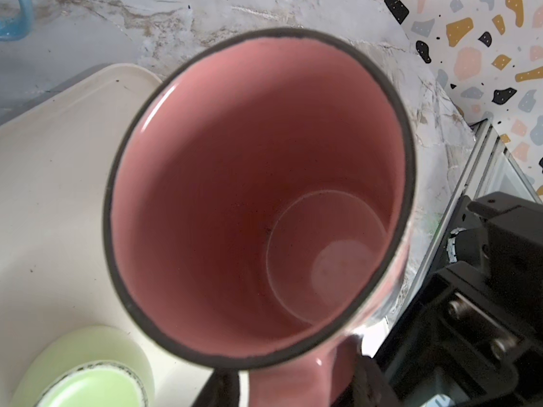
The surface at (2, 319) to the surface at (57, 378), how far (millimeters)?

117 mm

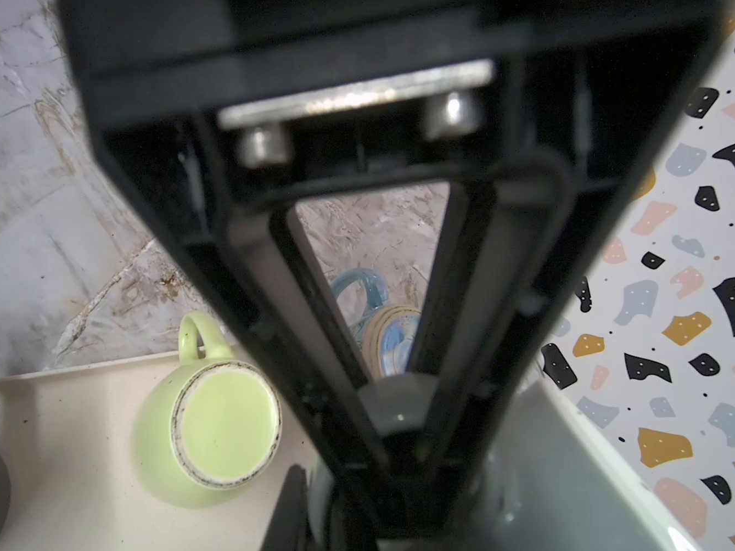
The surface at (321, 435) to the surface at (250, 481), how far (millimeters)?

148 mm

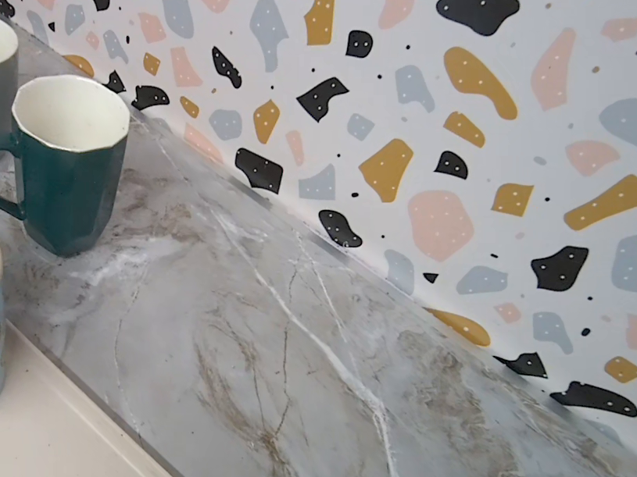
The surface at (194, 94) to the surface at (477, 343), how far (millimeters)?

360 mm

